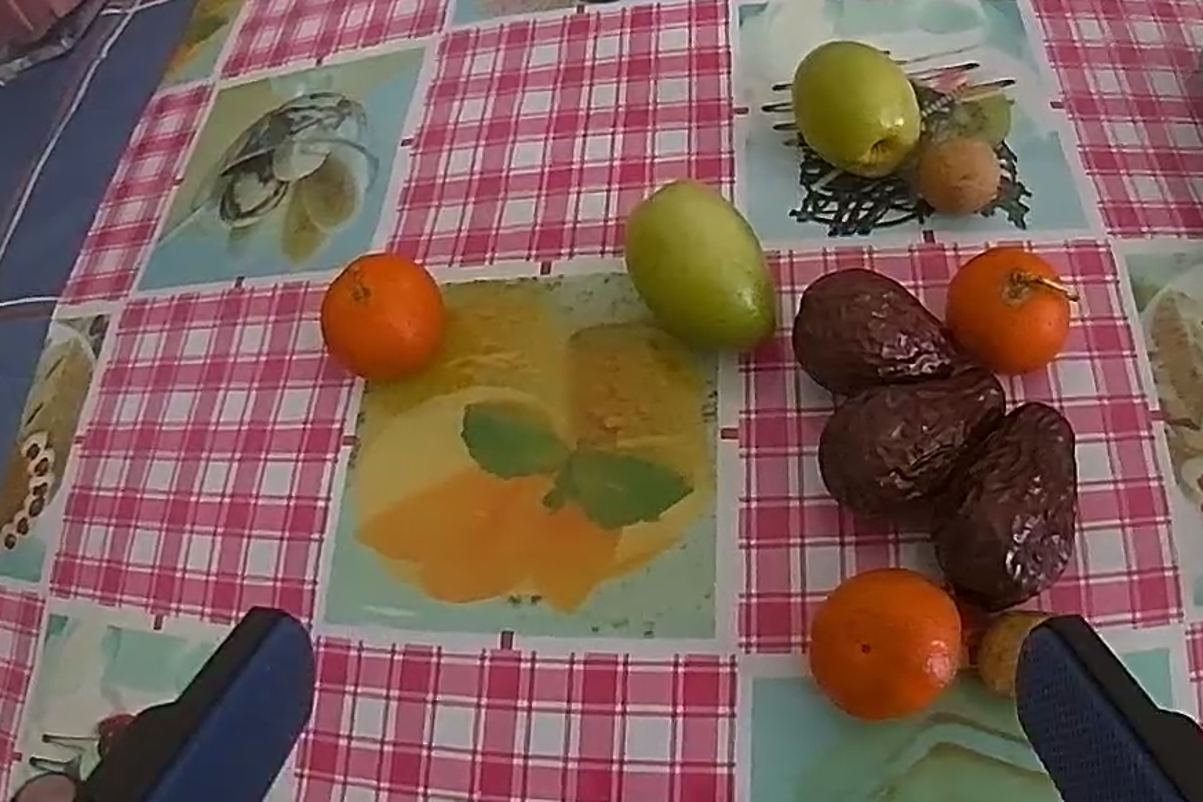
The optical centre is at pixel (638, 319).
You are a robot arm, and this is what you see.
With axes x forward, y left, z up, give the vector in millimeters that goes from the camera to the tangerine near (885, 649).
Answer:
[177, -51, -63]
